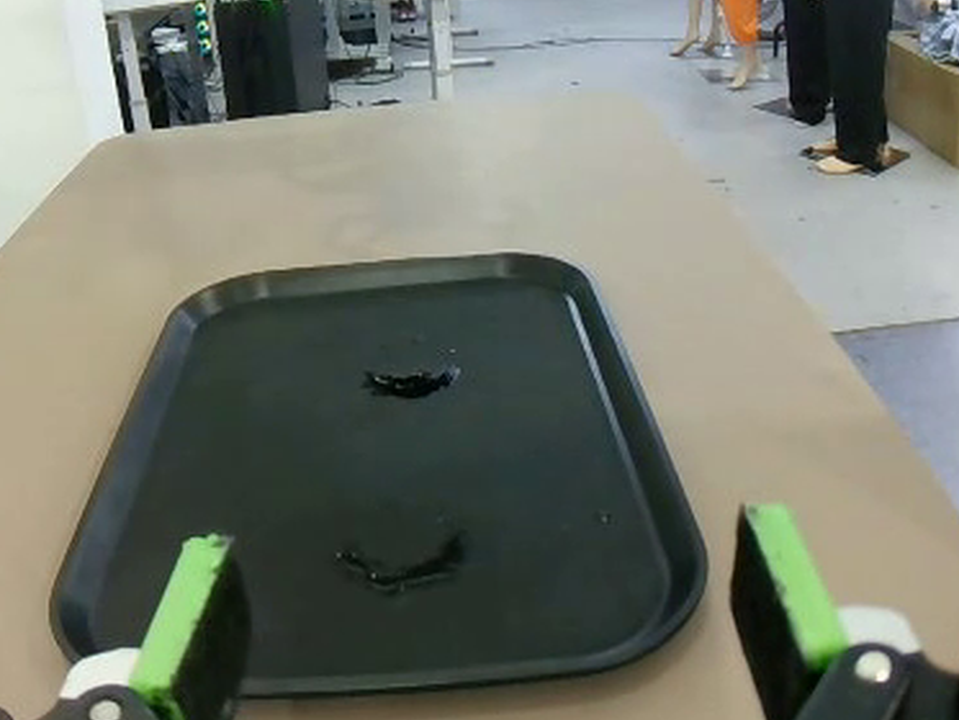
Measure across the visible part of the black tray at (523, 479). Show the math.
True size ≈ 26.5 cm
Edge pixels: (92, 498), (667, 457)
Size in pixels = √((667 − 92)² + (498 − 457)²) = 576 px
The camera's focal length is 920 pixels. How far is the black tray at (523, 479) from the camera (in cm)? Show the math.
Depth = focal length × true size ÷ size in pixels = 920 × 26.5 ÷ 576 = 42.3 cm
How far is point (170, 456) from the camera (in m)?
0.45
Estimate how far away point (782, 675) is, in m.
0.10
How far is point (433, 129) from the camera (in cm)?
90.8
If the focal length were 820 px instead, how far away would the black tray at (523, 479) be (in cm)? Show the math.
Depth = focal length × true size ÷ size in pixels = 820 × 26.5 ÷ 576 = 37.7 cm
